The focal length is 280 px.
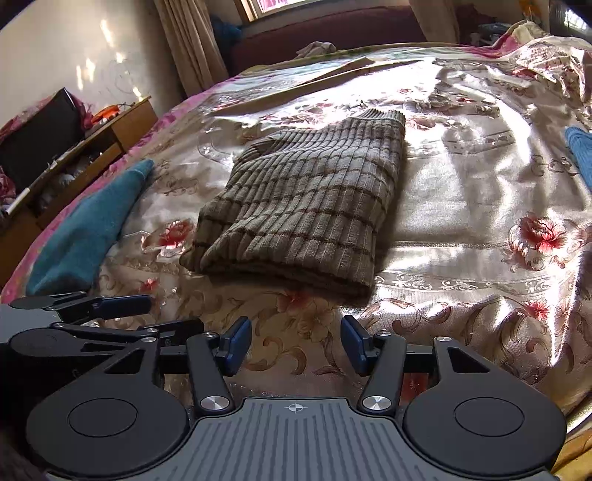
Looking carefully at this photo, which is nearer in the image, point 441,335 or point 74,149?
point 441,335

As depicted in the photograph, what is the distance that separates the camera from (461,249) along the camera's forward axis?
8.20 inches

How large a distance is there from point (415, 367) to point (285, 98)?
2.341 ft

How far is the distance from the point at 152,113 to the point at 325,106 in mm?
1411

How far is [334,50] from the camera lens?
57.04 inches

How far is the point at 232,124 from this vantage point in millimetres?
558

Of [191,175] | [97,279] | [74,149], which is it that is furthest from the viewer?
[74,149]

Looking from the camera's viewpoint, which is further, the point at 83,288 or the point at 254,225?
the point at 83,288

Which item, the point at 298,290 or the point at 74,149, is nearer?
the point at 298,290

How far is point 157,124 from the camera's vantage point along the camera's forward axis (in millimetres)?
966

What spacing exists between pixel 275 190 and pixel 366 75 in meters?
0.633

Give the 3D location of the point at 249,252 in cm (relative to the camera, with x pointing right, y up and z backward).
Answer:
(-3.8, 0.3, -21.4)

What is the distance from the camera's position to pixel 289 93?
2.103 feet

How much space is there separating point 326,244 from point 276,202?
3.13 inches

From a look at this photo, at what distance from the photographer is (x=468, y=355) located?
0.236ft

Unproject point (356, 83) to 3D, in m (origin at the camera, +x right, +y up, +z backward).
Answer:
(0.146, 0.440, -0.597)

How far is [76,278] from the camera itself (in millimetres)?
315

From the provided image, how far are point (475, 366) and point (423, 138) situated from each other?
1.153 ft

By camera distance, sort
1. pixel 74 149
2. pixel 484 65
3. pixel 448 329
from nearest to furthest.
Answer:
pixel 448 329 < pixel 484 65 < pixel 74 149

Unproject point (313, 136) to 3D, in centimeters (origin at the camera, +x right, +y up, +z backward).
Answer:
(2.0, 16.4, -35.3)

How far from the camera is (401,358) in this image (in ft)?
0.257

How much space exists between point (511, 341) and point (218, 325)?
0.219 meters

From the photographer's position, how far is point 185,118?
85.1 centimetres
